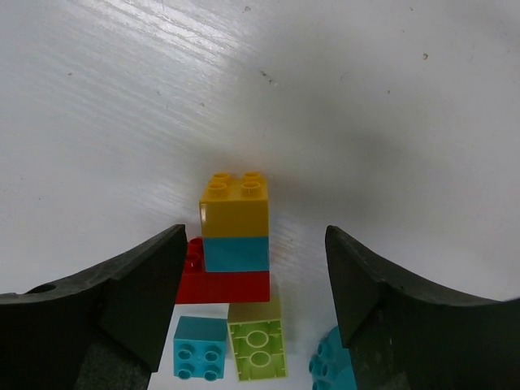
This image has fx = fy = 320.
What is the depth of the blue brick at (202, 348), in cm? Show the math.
True span ~ 3.1 cm
Endpoints: (174, 347), (225, 350)
Span in the image = sqrt((225 - 174)**2 + (350 - 347)**2) = 51 px
Depth = focal length * true span / span in the image = 320 * 3.1 / 51 = 19.5 cm
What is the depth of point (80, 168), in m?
0.167
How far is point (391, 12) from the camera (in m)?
0.145
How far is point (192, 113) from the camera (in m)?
0.159
